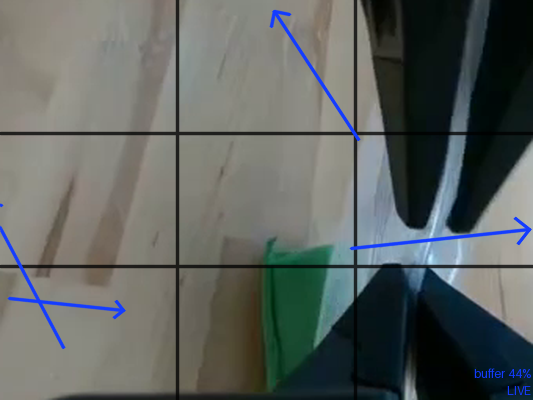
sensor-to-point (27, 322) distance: 0.21 meters
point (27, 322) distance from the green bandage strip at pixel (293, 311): 0.11 meters
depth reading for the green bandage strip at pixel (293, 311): 0.24 meters
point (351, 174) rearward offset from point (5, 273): 0.07 meters
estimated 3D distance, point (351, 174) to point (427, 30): 0.21 meters
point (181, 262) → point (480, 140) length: 0.17 meters
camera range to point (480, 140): 0.09 meters
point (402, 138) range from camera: 0.09 meters
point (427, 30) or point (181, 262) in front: Point (427, 30)
